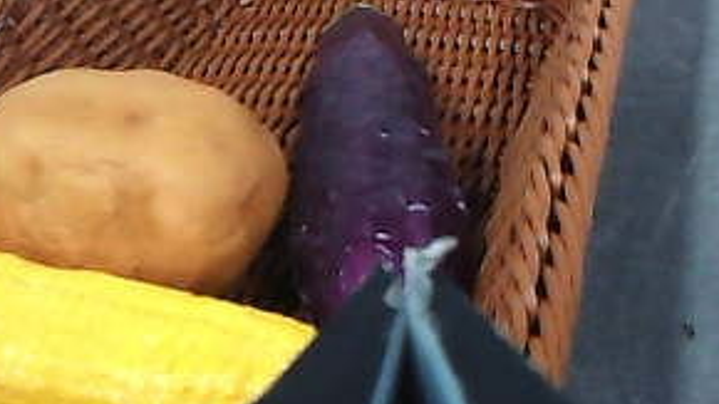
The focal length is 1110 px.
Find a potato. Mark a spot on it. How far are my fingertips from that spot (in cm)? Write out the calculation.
Where the fingertips would meet: at (420, 289), depth: about 13.4 cm
Potato: at (140, 174), depth: about 25.3 cm
Forward = object depth - fingertip depth = 25.3 - 13.4 = 11.9 cm
Right of the fingertips: about -6.3 cm
Down from the fingertips: about -0.3 cm
Total distance = sqrt(forward^2 + right^2 + down^2) = sqrt(11.9^2 + (-6.3)^2 + (-0.3)^2) = 13.5 cm
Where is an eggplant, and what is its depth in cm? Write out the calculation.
Pixel: (378, 189)
Edges: (293, 174), (441, 141)
Apparent size = sqrt((441 - 293)^2 + (174 - 141)^2) = 152 px
Real size: about 3.8 cm
Distance = focal length * real size / apparent size = 1110 * 3.8 / 152 = 27.8 cm
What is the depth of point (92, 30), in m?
0.366
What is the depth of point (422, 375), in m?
0.109
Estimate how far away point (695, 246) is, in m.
0.312
